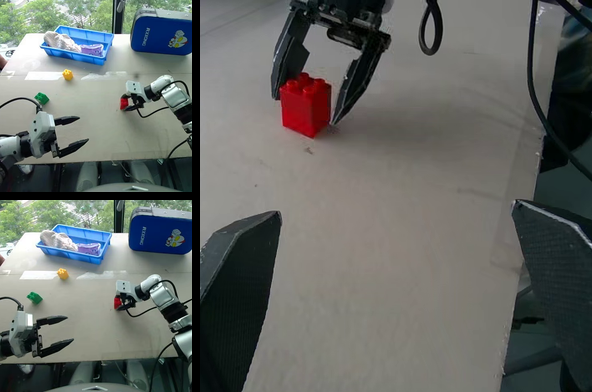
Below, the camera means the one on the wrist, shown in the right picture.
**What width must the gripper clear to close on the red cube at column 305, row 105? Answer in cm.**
That'd be about 4.1 cm.

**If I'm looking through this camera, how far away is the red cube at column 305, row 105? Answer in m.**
That's 0.260 m.

